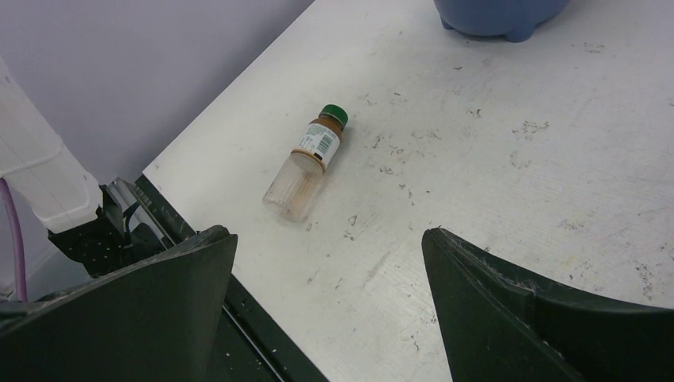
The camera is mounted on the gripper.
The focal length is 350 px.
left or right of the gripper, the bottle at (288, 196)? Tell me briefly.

My answer: left.

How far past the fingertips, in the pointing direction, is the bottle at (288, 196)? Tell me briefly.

20.1 centimetres forward.

